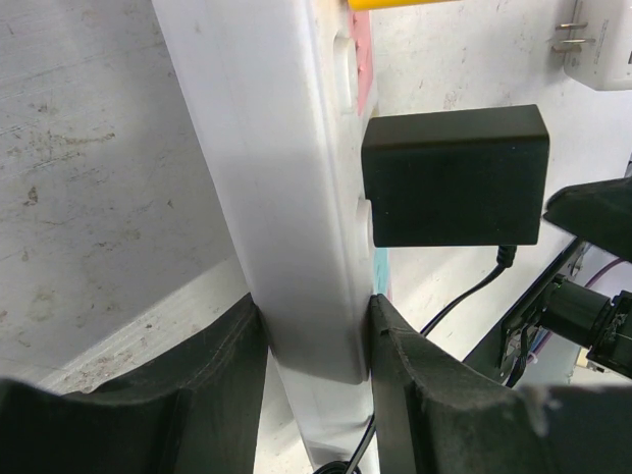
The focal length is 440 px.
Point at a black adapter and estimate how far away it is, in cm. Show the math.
Location: (454, 163)
Opposite edges: (454, 111), (458, 245)
Size in the image = √((458 - 454)² + (245 - 111)²) = 134 px
Real size ≈ 3.8 cm
Distance = focal length × real size / size in the image = 440 × 3.8 / 134 = 12.5 cm
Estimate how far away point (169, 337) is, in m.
0.162
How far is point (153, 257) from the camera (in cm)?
14.5
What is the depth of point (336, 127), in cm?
8.9
